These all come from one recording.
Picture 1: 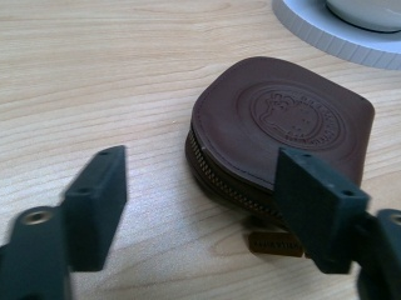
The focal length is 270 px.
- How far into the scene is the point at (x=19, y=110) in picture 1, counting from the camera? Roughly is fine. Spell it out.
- one hundred fifty-five millimetres
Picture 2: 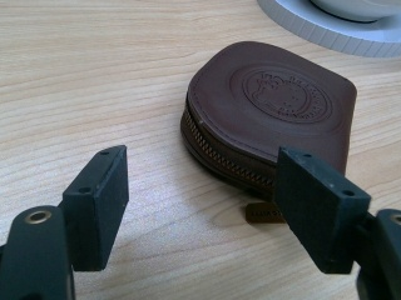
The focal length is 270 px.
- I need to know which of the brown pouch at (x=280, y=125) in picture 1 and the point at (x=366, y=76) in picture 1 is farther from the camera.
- the point at (x=366, y=76) in picture 1
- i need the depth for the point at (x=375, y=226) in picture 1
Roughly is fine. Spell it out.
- sixty-nine millimetres
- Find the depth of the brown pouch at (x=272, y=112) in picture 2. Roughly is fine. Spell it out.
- one hundred thirty-eight millimetres
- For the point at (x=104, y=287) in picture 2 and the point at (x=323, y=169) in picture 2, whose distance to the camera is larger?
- the point at (x=104, y=287) in picture 2
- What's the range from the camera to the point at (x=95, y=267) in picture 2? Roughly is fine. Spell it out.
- seventy-two millimetres
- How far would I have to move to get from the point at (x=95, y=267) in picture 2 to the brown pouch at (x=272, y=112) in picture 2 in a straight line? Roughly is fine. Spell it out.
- one hundred five millimetres
